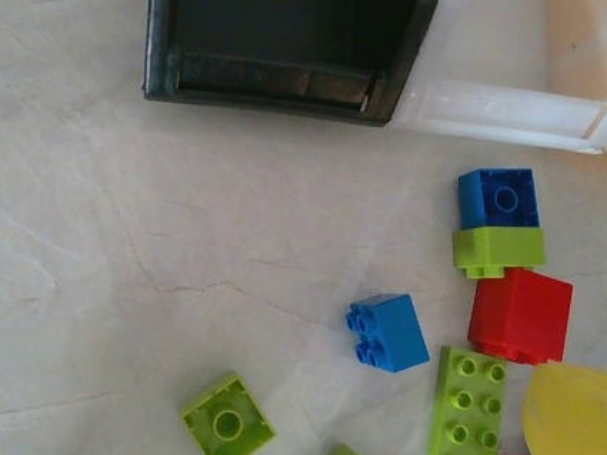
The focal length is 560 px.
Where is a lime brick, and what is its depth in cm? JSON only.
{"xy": [227, 422], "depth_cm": 25.0}
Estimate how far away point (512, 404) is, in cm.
29.0
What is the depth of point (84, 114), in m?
0.283
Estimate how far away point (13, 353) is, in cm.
25.7
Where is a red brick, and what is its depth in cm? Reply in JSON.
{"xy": [520, 314], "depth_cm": 26.6}
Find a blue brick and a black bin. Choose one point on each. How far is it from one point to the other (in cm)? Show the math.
Blue brick: pixel (387, 333), depth ≈ 25.4 cm
Black bin: pixel (274, 83), depth ≈ 25.9 cm
Gap across the image ≈ 12.5 cm
Depth gap = 25.9 − 25.4 = 0.5 cm
Total distance = √(gap across the image² + depth gap²) = √(12.5² + 0.5²) = 12.5 cm
